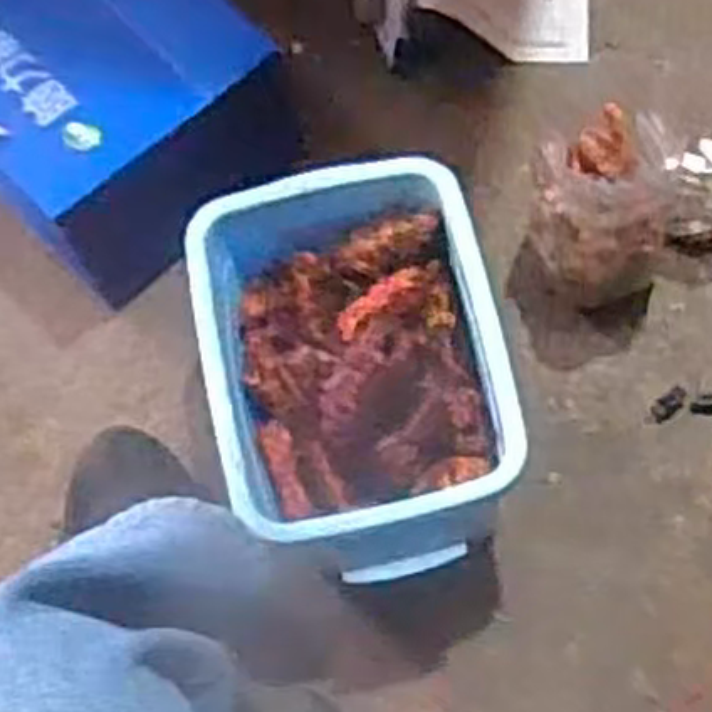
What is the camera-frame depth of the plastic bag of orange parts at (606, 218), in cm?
94.0
